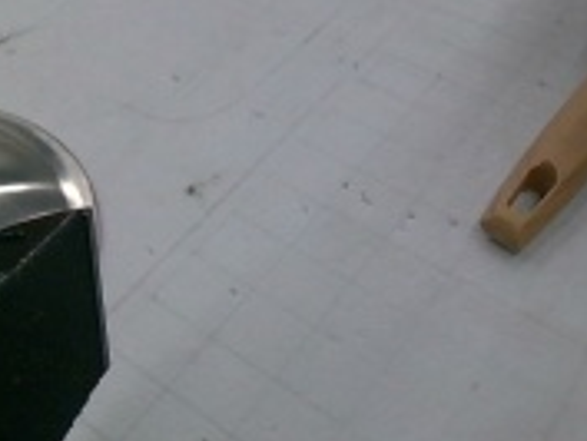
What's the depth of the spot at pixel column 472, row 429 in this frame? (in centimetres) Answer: Close to 19 cm.
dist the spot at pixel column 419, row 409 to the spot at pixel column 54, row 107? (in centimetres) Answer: About 18 cm.
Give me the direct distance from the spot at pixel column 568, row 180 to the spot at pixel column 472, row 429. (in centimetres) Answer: About 9 cm, straight-line.
